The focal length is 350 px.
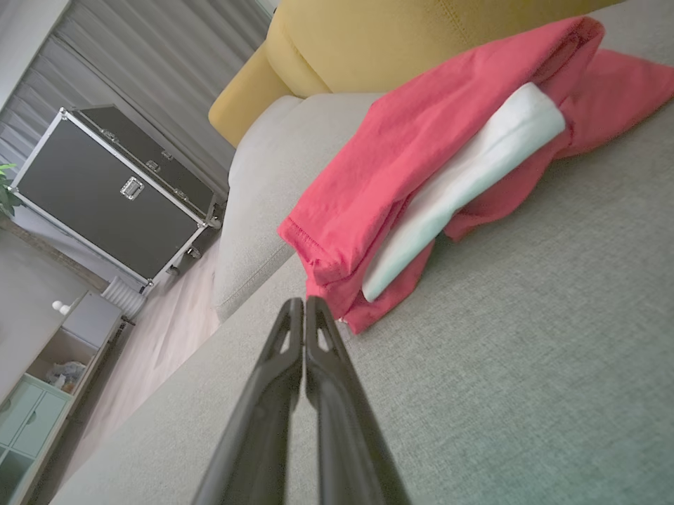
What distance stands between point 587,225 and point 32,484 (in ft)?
8.005

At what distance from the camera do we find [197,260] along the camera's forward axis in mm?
2703

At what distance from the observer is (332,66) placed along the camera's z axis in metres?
1.132

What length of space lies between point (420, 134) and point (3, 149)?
4321mm

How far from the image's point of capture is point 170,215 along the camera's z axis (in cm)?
247.8

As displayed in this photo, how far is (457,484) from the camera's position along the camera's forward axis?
0.136 m

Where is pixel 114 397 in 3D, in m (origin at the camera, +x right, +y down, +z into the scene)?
(-1.353, 0.878, 1.902)

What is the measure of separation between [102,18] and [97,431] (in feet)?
10.690

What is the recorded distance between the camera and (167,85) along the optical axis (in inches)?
122.24

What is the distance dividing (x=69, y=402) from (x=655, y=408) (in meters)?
2.646

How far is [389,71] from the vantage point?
71.9cm

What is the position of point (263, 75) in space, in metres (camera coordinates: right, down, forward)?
(-0.522, -1.240, 2.478)

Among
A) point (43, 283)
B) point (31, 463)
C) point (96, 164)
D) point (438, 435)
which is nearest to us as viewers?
point (438, 435)

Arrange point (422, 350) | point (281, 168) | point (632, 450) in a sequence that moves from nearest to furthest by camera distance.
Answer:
point (632, 450), point (422, 350), point (281, 168)

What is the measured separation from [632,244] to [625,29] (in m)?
0.233

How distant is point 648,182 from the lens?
0.174 metres

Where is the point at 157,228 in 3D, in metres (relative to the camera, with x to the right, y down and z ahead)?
(-1.344, -0.183, 2.491)

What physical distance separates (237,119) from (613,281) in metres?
2.755

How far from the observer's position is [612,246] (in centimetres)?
16.4

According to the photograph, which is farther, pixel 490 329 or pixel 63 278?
pixel 63 278

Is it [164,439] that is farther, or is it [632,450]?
[164,439]

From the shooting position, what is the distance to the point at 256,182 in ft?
3.001

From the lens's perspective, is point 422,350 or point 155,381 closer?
point 422,350
